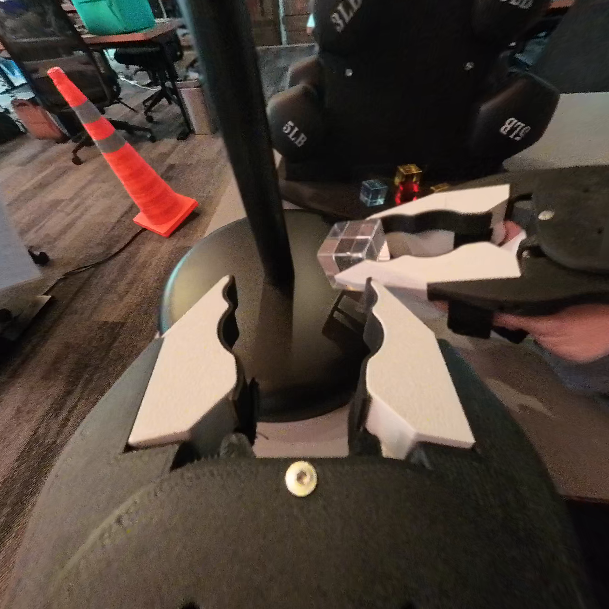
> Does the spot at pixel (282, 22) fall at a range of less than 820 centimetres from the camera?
yes
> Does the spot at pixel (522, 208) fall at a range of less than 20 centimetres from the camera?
yes
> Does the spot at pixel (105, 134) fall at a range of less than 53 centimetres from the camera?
no
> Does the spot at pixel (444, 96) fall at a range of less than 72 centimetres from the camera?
yes
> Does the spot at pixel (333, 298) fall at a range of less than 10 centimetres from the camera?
no
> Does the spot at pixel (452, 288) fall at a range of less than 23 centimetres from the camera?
yes
